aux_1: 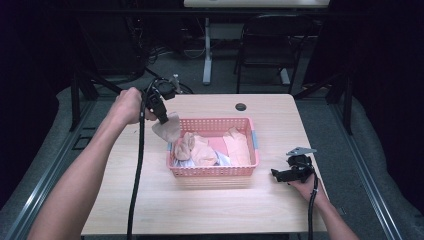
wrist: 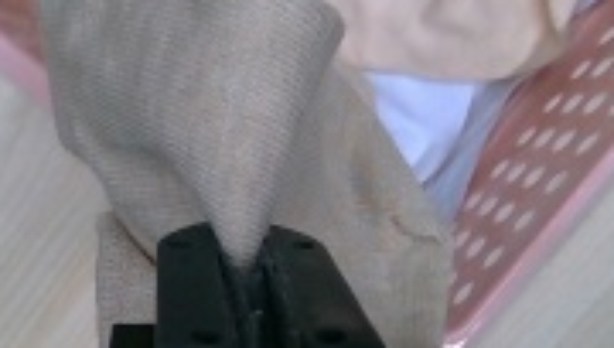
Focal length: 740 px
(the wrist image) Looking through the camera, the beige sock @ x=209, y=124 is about 11.4 cm away.
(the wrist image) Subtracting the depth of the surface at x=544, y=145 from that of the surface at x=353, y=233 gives -11.6 cm.
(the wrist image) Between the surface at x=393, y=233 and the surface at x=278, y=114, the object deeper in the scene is the surface at x=393, y=233.
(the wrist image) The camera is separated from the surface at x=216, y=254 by 11.1 cm.
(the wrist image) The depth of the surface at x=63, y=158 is 30.8 cm.
